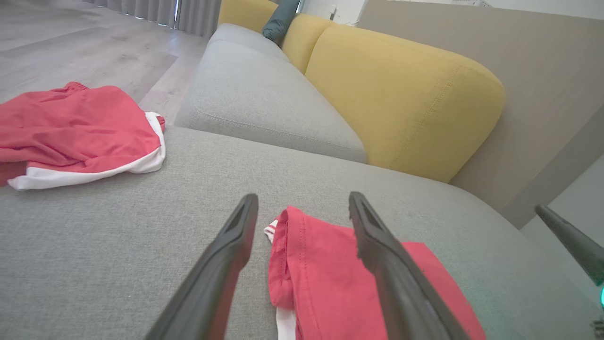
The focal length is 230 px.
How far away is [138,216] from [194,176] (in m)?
0.084

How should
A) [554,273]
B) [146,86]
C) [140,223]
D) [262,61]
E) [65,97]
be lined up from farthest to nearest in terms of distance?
[146,86] > [262,61] > [554,273] > [65,97] > [140,223]

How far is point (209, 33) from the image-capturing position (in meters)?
3.079

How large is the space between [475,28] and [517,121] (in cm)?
42.7

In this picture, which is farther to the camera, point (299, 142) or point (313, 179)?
point (299, 142)

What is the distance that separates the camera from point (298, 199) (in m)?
0.317

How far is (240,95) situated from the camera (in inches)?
25.28

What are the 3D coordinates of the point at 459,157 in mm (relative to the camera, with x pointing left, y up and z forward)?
(-523, 77, 752)

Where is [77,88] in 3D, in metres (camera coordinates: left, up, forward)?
(0.352, 0.144, 0.344)

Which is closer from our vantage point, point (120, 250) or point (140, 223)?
point (120, 250)

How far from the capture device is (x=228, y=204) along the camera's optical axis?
26.8 cm

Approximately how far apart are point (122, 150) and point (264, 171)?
6.96 inches

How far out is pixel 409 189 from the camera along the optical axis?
1.592 feet

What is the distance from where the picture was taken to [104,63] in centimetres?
136.3

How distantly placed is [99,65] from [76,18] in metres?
1.265

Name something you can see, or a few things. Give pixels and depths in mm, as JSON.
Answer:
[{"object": "yellow backrest", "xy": [401, 95], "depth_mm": 714}, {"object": "red cloth", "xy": [325, 274], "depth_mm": 202}]

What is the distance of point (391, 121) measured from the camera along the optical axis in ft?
2.410

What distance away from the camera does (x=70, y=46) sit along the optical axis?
4.544 feet
